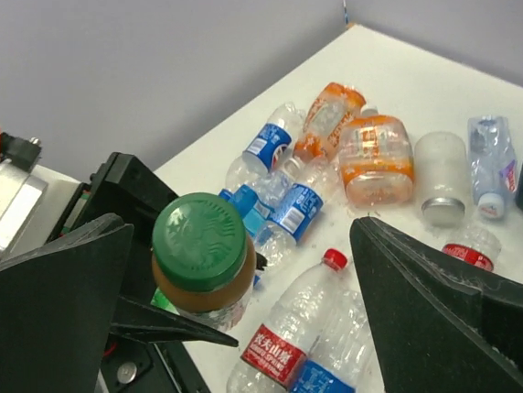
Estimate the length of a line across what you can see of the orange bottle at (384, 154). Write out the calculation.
Real size: about 10.6 cm
Edge pixels: (339, 160), (412, 151)
Size in pixels = sqrt((412 - 339)^2 + (160 - 151)^2) = 74 px
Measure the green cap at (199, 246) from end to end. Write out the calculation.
Real size: about 4.0 cm
Edge pixels: (199, 192), (199, 291)
Size in pixels = 291 - 192 = 99 px
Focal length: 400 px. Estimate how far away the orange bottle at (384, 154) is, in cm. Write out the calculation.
Depth = focal length * real size / size in pixels = 400 * 10.6 / 74 = 57.3 cm
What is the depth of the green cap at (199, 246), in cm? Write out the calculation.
Depth = focal length * real size / size in pixels = 400 * 4.0 / 99 = 16.2 cm
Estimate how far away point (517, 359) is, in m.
0.059
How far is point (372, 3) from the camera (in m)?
0.859
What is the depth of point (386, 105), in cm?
74.4
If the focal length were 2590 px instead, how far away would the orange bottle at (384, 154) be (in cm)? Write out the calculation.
Depth = focal length * real size / size in pixels = 2590 * 10.6 / 74 = 371.0 cm
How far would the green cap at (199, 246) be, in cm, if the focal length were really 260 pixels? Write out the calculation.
Depth = focal length * real size / size in pixels = 260 * 4.0 / 99 = 10.5 cm
